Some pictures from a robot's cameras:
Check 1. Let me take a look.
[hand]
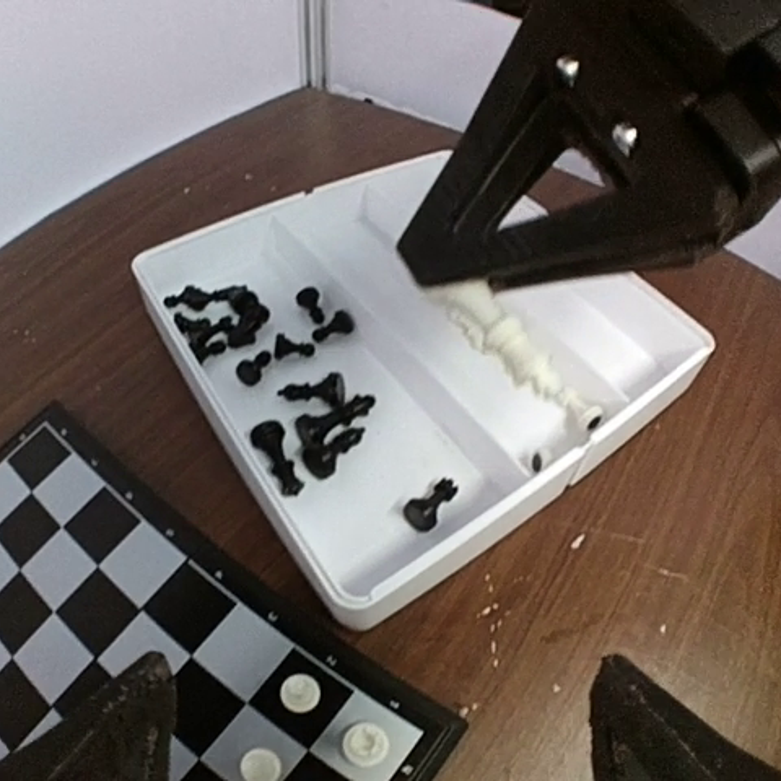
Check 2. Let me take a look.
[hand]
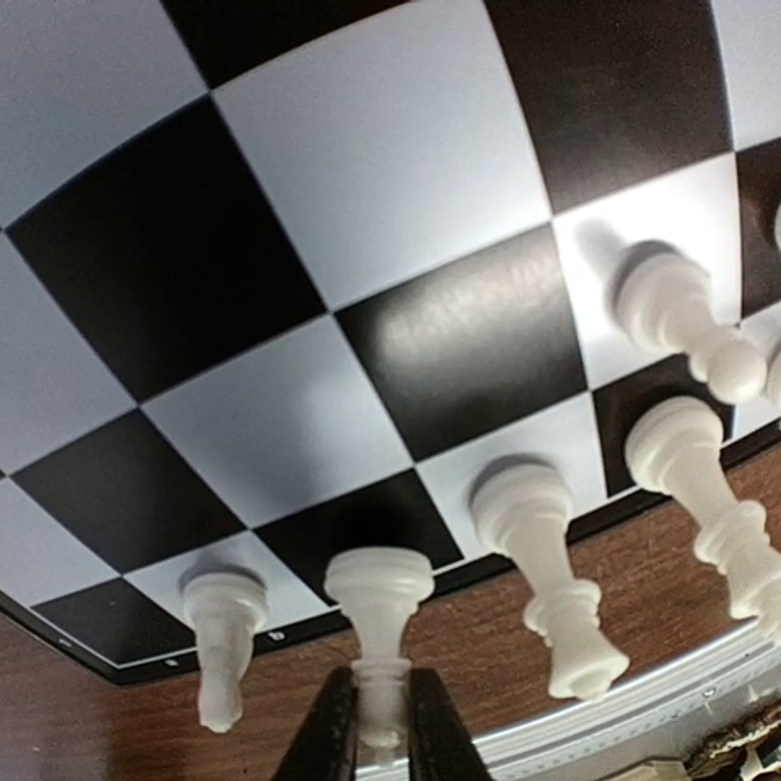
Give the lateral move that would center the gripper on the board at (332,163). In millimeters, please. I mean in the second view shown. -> 6 mm left
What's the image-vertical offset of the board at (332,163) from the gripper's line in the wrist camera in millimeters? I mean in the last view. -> 88 mm up
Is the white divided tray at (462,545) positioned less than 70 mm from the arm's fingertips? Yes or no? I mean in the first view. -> no
